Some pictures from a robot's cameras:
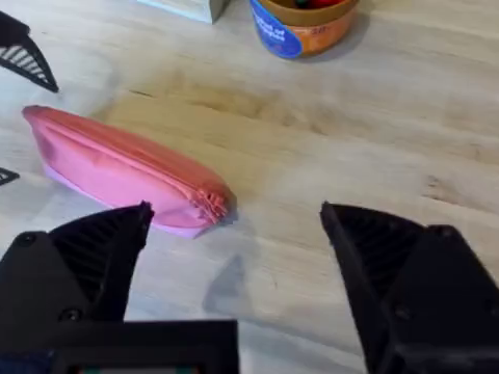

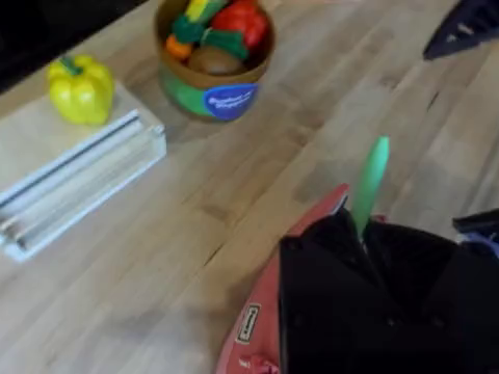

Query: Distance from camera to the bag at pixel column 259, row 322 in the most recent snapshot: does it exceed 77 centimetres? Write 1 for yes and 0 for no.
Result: 0
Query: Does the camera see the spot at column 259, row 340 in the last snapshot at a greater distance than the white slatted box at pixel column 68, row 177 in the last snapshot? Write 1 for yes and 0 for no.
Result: 0
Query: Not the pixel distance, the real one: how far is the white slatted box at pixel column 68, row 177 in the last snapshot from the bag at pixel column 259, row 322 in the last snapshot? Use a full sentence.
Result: The straight-line distance between the white slatted box at pixel column 68, row 177 in the last snapshot and the bag at pixel column 259, row 322 in the last snapshot is 24.6 centimetres.
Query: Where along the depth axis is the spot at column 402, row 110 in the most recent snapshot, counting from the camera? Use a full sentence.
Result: The camera's distance to the spot at column 402, row 110 in the most recent snapshot comes out to 51.3 centimetres.
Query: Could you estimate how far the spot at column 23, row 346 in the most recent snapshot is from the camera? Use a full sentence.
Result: The depth of the spot at column 23, row 346 in the most recent snapshot is 36.0 centimetres.
